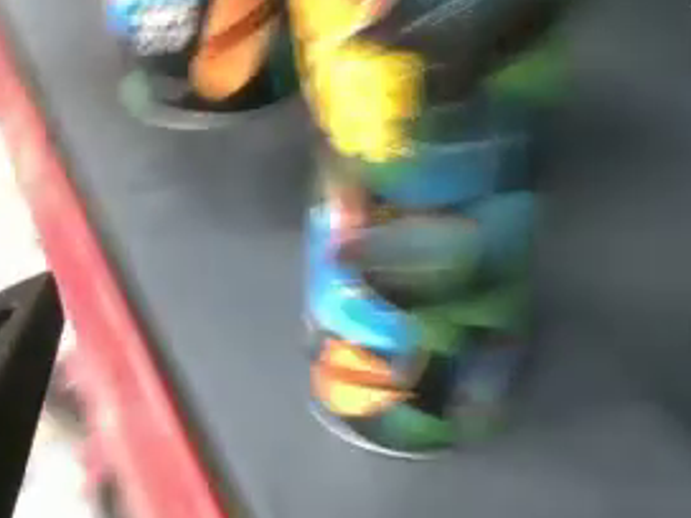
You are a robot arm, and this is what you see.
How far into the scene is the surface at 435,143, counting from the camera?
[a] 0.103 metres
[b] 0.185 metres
b

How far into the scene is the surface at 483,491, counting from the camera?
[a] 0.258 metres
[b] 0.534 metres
a

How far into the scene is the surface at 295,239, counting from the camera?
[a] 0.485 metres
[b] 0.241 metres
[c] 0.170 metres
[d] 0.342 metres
d

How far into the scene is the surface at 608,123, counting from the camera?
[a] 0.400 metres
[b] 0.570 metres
a

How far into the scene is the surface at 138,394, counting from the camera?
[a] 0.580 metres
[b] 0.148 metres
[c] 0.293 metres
c

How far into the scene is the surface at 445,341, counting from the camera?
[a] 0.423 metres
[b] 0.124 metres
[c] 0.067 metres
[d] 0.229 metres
d

